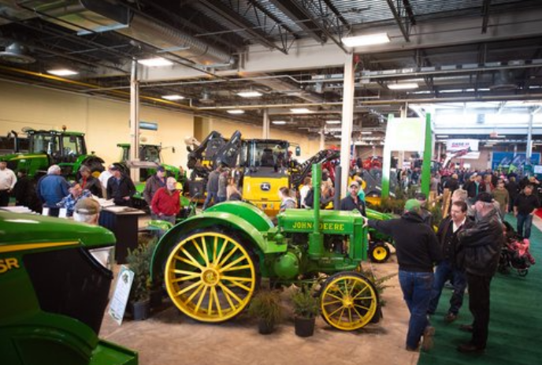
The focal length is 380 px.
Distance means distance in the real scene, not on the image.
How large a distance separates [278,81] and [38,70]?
335 inches

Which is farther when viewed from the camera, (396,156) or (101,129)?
(396,156)

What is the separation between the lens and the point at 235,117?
993 inches

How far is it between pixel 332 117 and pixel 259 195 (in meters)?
15.7

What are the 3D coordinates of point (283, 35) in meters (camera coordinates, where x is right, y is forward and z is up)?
(0.36, 10.52, 4.03)

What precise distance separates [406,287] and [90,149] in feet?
54.6

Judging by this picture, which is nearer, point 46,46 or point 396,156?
point 46,46

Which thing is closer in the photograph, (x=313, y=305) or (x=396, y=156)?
(x=313, y=305)

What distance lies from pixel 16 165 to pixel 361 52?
389 inches

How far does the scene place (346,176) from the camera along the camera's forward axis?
10.4 meters

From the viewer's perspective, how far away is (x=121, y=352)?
6.60ft

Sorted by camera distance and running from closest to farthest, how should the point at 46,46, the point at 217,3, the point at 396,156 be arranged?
the point at 217,3 → the point at 46,46 → the point at 396,156

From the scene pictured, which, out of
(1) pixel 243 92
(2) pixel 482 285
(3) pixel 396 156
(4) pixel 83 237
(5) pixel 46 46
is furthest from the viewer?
(3) pixel 396 156

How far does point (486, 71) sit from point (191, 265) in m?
12.1

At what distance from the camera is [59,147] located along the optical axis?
37.9ft

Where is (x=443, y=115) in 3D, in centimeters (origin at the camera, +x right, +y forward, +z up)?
(1202, 2655, 465)

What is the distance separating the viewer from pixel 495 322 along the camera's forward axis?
4.49m

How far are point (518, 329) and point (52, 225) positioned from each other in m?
4.82

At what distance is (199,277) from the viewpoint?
420 cm

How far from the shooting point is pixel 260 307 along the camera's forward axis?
3.83 m

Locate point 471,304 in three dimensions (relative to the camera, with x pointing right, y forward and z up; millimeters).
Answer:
(1956, 3727, -1191)

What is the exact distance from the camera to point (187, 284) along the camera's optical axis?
191 inches

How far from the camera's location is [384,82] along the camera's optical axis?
505 inches
